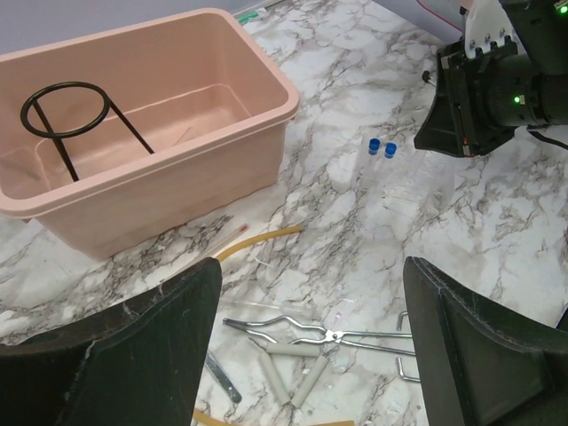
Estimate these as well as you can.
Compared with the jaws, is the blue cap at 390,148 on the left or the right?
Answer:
Right
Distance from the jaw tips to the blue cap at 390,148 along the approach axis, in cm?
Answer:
Approx. 27.8 cm
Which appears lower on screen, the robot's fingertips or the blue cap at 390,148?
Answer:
The robot's fingertips
